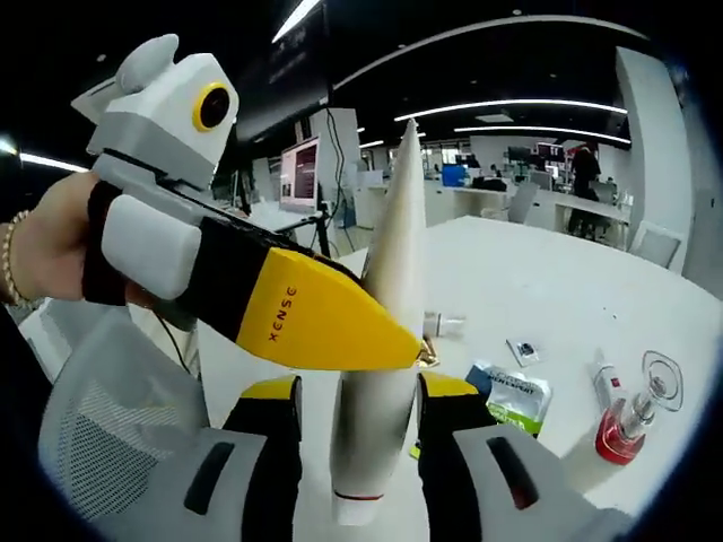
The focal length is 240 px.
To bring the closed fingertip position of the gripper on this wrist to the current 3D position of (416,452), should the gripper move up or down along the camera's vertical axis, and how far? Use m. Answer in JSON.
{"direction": "down", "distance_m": 0.121}

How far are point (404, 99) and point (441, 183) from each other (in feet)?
9.56

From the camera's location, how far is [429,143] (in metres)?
4.96

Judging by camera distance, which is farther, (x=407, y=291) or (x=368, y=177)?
(x=368, y=177)

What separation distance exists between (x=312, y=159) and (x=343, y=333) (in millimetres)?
722

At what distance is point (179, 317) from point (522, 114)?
6549 millimetres

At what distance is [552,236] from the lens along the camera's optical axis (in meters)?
0.70

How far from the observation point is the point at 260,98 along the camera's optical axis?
62.8 cm

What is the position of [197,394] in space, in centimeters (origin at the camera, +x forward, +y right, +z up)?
(25.4, -23.4, -17.9)

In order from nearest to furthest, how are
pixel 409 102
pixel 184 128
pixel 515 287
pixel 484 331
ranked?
pixel 184 128 → pixel 484 331 → pixel 515 287 → pixel 409 102

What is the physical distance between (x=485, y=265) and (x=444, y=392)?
1.804 ft

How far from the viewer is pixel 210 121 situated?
3.34 inches

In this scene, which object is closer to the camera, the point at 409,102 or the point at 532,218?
the point at 532,218

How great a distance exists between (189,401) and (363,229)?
3.92 meters

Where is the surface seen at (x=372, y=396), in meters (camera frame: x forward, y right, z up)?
(0.080, 0.005, -0.046)

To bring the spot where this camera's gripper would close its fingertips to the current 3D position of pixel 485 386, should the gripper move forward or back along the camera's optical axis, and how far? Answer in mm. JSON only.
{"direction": "forward", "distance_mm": 104}

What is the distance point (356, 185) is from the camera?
3.90m

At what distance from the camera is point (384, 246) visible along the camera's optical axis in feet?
0.27

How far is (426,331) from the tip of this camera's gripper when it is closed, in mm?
237

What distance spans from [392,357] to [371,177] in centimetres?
398.3

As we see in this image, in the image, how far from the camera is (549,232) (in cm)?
75.4

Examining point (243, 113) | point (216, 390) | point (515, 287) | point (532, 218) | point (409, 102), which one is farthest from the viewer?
point (409, 102)

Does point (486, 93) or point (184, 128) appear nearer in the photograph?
point (184, 128)

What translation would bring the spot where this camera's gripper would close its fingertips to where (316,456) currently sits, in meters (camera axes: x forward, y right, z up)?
(0.057, -0.053, -0.131)

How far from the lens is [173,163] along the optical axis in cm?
7.6

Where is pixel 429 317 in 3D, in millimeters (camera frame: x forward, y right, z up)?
(342, 107, -69)

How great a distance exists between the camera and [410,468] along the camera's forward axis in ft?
0.54
